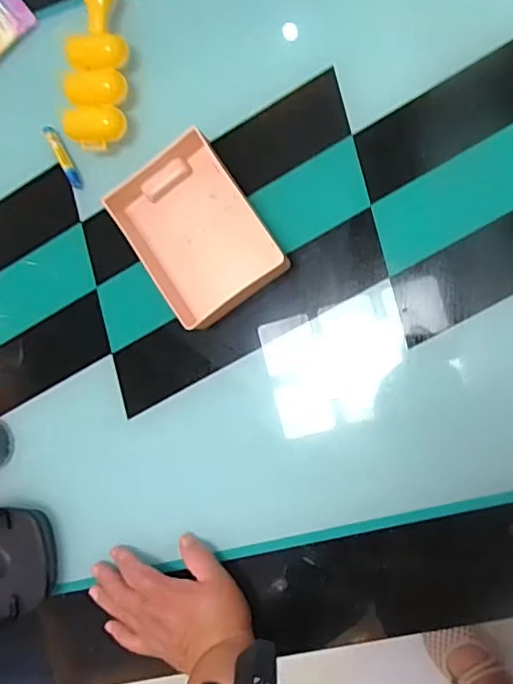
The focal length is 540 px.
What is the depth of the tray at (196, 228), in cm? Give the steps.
Opposite edges: (145, 165), (240, 304)
Real span ≈ 16.0 cm
Apparent span = √((240 - 145)² + (304 - 165)²) = 168 px
Distance = focal length × real span / apparent span = 540 × 16.0 / 168 = 51.4 cm
